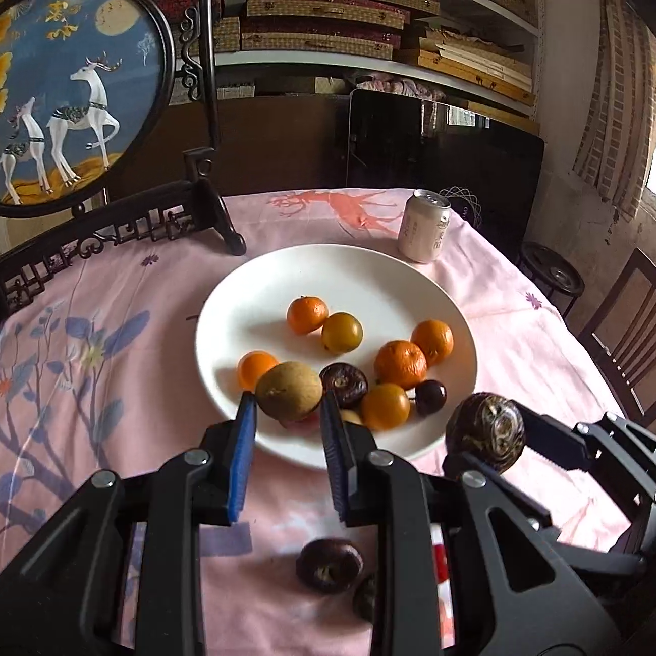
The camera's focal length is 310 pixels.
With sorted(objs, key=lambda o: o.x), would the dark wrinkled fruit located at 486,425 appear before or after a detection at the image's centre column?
after
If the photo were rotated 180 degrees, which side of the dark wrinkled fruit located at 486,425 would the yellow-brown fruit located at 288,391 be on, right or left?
right
